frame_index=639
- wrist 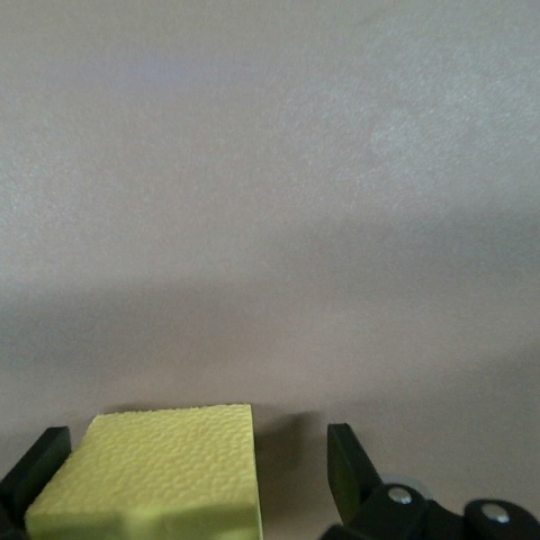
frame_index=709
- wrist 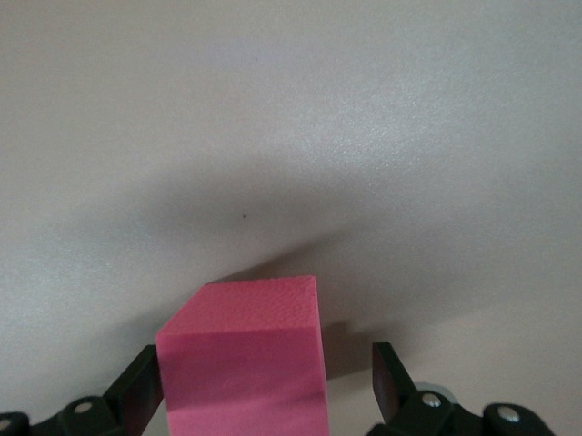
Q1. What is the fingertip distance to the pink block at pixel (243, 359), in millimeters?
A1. roughly 41 mm

